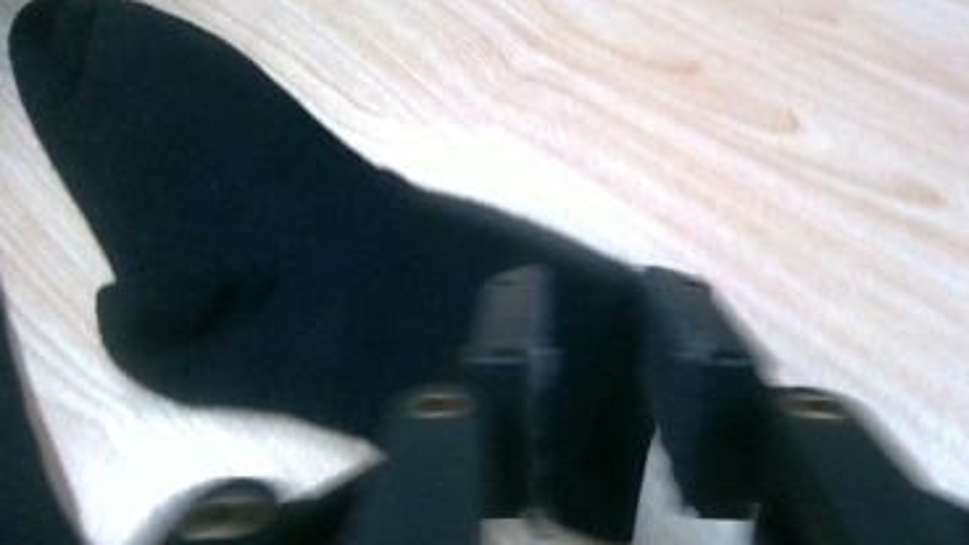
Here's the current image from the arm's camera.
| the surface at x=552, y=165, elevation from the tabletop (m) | 0.000 |
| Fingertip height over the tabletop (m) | 0.039 |
